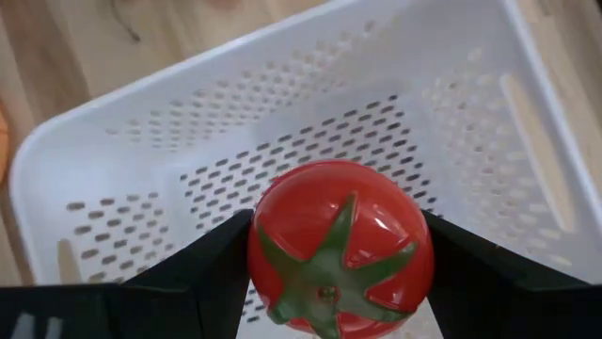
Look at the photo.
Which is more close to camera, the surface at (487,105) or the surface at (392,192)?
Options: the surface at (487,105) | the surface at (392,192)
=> the surface at (392,192)
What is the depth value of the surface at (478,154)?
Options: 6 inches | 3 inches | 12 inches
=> 6 inches
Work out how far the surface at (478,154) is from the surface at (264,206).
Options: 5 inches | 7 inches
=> 5 inches
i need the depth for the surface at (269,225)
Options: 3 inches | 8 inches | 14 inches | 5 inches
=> 3 inches
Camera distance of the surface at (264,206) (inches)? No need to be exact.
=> 3 inches.
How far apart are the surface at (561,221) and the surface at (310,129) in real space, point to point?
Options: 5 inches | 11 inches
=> 5 inches
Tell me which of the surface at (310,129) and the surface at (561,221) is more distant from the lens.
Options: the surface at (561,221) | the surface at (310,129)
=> the surface at (310,129)
